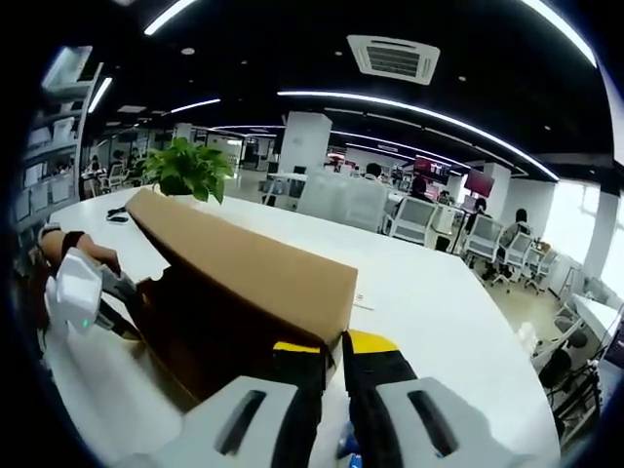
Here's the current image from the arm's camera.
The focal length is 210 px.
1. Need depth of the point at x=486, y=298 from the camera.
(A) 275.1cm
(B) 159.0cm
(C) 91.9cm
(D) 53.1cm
D
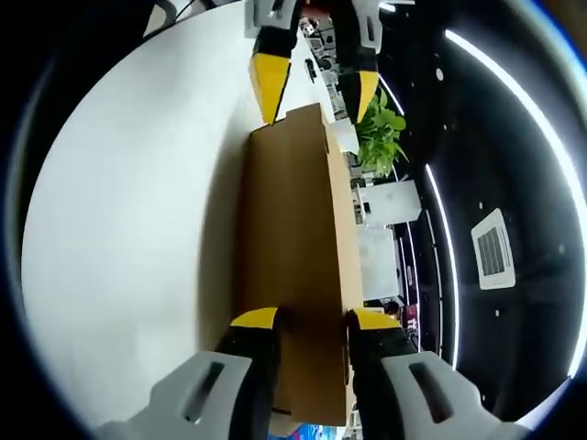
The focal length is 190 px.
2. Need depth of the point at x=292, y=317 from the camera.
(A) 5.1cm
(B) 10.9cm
B
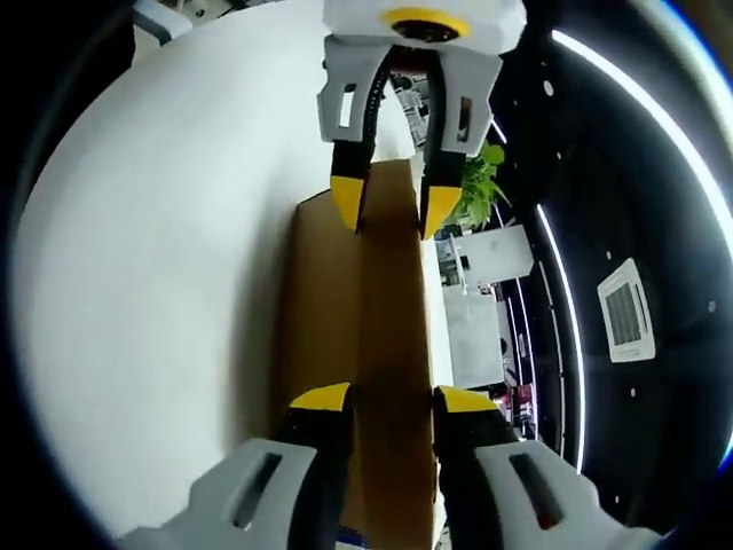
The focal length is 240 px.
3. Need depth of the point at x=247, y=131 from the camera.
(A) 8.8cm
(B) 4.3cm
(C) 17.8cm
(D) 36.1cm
C
